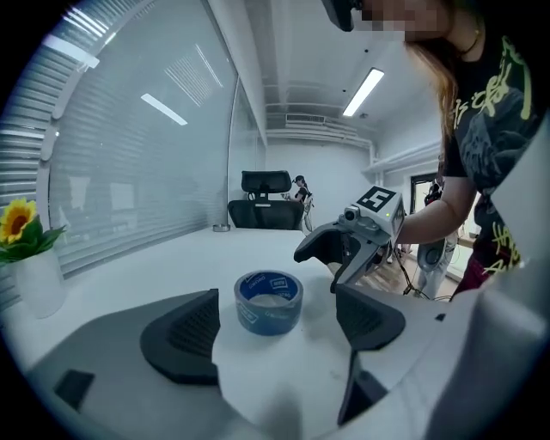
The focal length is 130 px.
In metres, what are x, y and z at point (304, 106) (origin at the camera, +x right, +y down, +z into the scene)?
(0.683, -2.844, 2.523)

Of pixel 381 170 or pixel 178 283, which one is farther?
pixel 381 170

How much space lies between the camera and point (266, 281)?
200mm

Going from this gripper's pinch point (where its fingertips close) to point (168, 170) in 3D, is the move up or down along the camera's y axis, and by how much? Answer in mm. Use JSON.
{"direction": "up", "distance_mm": 290}

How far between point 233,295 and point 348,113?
3.201m

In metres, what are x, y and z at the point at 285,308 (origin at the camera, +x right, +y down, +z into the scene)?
(0.010, 0.097, 0.129)

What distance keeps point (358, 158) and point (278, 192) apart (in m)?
3.742

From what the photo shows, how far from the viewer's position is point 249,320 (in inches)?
5.18

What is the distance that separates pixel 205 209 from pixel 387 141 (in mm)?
4290

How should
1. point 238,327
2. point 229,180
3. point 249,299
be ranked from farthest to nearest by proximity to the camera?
point 229,180 > point 249,299 > point 238,327

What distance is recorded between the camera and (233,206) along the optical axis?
87.0 cm

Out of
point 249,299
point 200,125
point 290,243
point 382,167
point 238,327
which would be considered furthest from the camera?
point 382,167

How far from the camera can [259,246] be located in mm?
498

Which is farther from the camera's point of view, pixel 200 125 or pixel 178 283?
pixel 200 125

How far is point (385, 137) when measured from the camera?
8.205 feet

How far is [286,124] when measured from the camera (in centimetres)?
273.1

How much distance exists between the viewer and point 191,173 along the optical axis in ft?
2.102

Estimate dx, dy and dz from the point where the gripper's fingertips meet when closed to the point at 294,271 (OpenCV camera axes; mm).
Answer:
(35, 71, 195)

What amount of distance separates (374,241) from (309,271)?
0.184 m

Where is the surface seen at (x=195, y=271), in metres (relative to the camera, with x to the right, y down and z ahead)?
(-0.198, 0.123, 0.273)

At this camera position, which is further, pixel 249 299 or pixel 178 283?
pixel 178 283

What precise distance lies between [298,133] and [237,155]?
94.69 inches

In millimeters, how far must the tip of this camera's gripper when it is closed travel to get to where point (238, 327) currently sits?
114

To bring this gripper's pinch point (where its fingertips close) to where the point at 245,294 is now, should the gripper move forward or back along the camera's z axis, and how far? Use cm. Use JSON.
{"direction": "forward", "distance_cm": 7.3}

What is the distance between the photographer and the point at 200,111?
0.598 m

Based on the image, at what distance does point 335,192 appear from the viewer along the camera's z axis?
11.127ft

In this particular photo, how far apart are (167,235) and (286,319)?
0.636 metres
